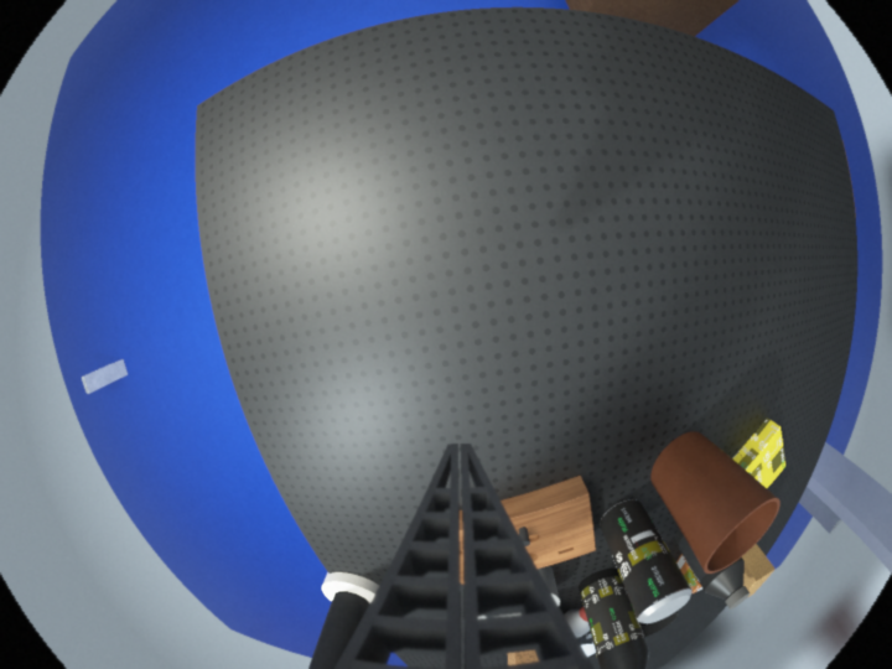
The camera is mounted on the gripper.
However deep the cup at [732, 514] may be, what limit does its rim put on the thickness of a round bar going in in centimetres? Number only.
8
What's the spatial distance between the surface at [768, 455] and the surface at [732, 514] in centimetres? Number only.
20
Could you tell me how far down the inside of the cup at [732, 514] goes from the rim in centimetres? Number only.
12
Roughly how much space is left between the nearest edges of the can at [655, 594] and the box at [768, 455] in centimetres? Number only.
13
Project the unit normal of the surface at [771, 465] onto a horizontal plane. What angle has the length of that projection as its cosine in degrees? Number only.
90
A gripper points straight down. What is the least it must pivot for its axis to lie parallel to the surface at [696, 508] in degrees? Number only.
2
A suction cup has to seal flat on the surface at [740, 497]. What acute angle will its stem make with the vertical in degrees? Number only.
88
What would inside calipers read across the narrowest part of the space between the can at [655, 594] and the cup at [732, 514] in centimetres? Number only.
2
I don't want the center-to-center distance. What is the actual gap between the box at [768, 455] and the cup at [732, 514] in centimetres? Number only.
6
